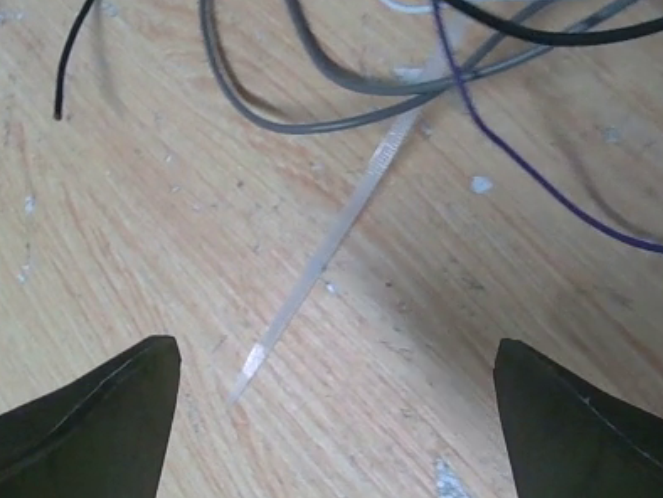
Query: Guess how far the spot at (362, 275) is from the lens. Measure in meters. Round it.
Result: 0.19
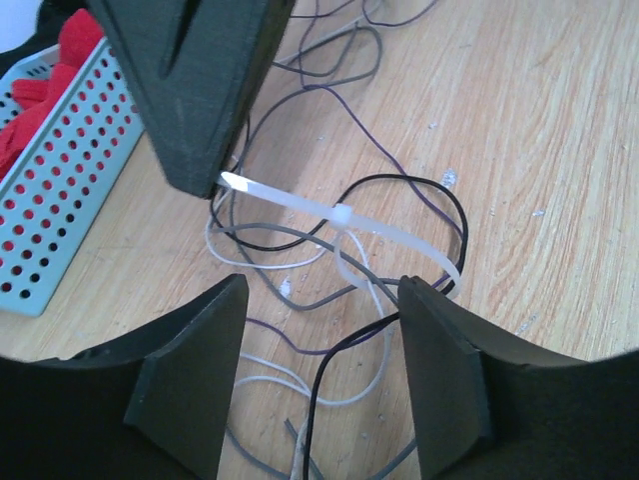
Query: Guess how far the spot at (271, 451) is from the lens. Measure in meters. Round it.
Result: 0.20
